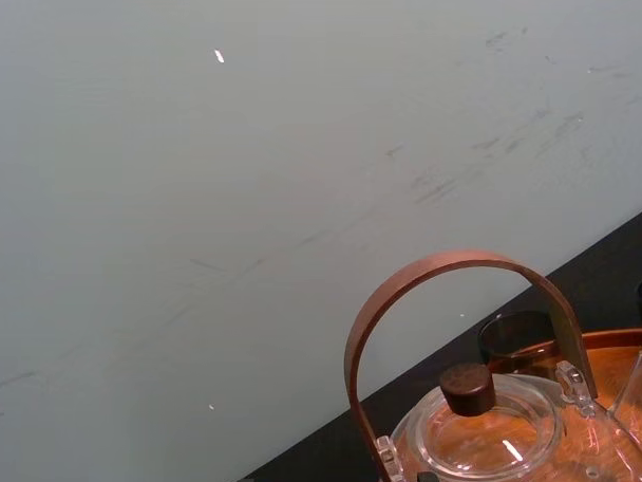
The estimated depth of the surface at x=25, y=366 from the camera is 0.39 m.
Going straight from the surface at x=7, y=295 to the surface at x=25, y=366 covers 0.07 m.
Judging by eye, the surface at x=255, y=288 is 0.42 m from the camera.
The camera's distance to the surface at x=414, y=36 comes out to 0.40 m.
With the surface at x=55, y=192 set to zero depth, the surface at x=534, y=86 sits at 0.08 m.
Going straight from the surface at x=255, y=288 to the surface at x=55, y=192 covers 0.19 m.
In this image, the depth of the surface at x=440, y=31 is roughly 0.40 m.
